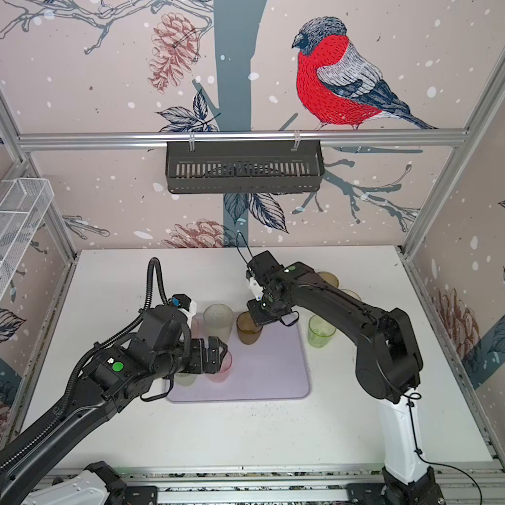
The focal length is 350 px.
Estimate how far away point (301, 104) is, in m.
0.908
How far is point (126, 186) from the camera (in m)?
1.083
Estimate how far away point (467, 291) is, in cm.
96.9
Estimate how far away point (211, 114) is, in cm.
92.5
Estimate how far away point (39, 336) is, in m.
1.076
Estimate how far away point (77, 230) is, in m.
1.206
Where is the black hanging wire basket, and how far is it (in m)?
(190, 169), 0.947 m
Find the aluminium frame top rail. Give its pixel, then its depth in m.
(24, 136), 0.937 m
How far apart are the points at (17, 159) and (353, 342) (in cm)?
96.0
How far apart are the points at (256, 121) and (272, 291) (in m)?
0.496
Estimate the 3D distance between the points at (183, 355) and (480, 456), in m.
0.745
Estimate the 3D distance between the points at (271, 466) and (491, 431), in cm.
57.1
